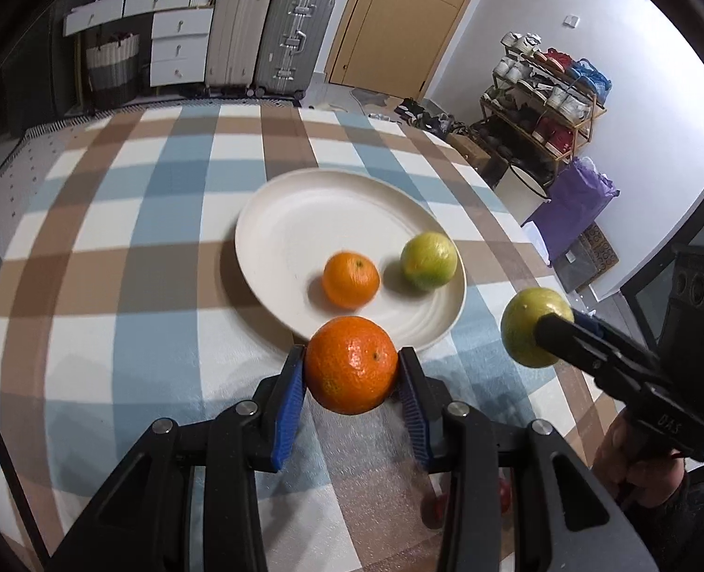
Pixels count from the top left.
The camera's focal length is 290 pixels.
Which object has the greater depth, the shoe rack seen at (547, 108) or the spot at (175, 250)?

shoe rack seen at (547, 108)

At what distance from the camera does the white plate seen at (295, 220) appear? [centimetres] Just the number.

24.9

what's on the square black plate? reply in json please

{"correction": "the plate is round and white, not square and black", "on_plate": ["a small orange fruit", "a round green fruit"]}

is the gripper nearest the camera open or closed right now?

partly open, gripping something

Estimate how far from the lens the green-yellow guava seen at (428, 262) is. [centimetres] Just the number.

21.8

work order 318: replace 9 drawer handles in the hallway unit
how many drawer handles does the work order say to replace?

the work order says to replace 9 drawer handles.

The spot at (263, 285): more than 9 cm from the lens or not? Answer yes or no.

yes

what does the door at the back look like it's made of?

wood, by the look of it

